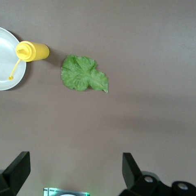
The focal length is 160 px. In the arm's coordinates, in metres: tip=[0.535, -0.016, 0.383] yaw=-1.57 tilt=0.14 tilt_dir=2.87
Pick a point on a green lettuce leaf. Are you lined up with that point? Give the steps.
Green lettuce leaf: at (83, 73)
Spot straight below the gripper: (87, 87)
Offset right in the picture ≈ -0.011 m
Offset up in the picture ≈ 0.048 m
Picture right, in the arm's axes = (cos(yaw), sin(yaw)) = (cos(-1.57), sin(-1.57)) = (0.001, -1.000)
Picture up, in the arm's axes = (-sin(yaw), cos(yaw)) = (1.000, 0.001)
Move = offset right * picture right + offset up * picture up = -0.011 * (0.001, -1.000) + 0.048 * (1.000, 0.001) = (0.048, 0.011) m
Goal = tip + move = (0.535, -0.016) + (0.048, 0.011) = (0.583, -0.005) m
Length of the move = sqrt(0.048^2 + 0.011^2) = 0.049 m
Lined up (within 0.02 m)? 0.049 >= 0.02, so no
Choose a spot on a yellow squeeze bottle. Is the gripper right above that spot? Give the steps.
Yellow squeeze bottle: at (34, 50)
Spot straight below the gripper: (87, 87)
Offset right in the picture ≈ -0.121 m
Offset up in the picture ≈ 0.116 m
Picture right, in the arm's axes = (cos(yaw), sin(yaw)) = (cos(-1.57), sin(-1.57)) = (0.001, -1.000)
Picture up, in the arm's axes = (-sin(yaw), cos(yaw)) = (1.000, 0.001)
Move = offset right * picture right + offset up * picture up = -0.121 * (0.001, -1.000) + 0.116 * (1.000, 0.001) = (0.116, 0.121) m
Goal = tip + move = (0.535, -0.016) + (0.116, 0.121) = (0.651, 0.105) m
Length of the move = sqrt(0.116^2 + 0.121^2) = 0.168 m
Lined up (within 0.02 m)? 0.168 >= 0.02, so no
